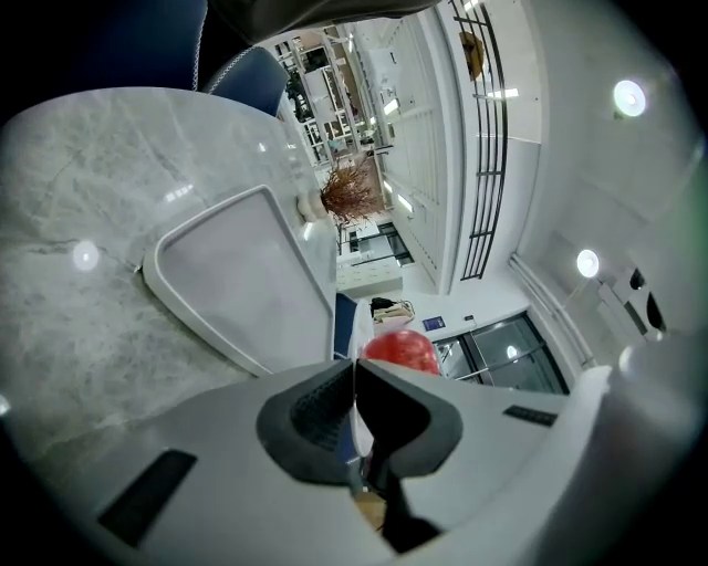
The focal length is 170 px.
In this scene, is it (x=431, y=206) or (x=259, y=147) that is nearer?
(x=259, y=147)

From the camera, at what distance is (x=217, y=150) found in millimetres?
182

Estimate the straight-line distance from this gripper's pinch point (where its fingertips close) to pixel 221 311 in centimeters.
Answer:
17.0

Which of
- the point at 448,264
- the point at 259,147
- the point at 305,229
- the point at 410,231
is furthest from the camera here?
the point at 410,231

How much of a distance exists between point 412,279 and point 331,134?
557.3 centimetres

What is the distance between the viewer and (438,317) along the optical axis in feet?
11.279

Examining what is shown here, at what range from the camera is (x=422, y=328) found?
11.042 feet

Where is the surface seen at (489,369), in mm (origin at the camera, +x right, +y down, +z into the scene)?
(2787, 1817, 2604)

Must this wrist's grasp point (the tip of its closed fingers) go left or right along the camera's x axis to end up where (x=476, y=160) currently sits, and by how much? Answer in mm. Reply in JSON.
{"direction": "right", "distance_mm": 1835}

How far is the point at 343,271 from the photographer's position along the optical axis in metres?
4.715

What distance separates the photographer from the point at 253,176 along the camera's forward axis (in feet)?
0.921

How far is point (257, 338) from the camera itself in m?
0.211

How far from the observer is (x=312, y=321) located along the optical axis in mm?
393

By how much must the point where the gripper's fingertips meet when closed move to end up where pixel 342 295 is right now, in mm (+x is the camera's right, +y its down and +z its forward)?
(-72, 40, 931)

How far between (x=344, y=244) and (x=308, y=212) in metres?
5.321

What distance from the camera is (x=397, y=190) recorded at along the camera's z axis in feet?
16.001

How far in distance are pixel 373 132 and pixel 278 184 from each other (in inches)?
106.67

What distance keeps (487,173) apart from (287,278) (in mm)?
3569

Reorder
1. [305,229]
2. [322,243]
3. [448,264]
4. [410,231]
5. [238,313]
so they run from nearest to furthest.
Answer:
[238,313]
[305,229]
[322,243]
[448,264]
[410,231]

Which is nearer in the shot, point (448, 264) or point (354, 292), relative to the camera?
point (448, 264)

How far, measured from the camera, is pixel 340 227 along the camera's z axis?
19.108 ft

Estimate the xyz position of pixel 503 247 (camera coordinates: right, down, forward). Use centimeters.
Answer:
(374.9, -83.8, 327.4)

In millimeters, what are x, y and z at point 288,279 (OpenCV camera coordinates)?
(-131, -3, 329)

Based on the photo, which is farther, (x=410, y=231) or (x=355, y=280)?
(x=410, y=231)

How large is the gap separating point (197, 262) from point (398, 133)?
5.255 m

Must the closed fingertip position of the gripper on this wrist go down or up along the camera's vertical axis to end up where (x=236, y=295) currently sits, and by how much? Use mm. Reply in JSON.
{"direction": "up", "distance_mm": 34}

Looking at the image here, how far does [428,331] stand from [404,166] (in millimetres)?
4317
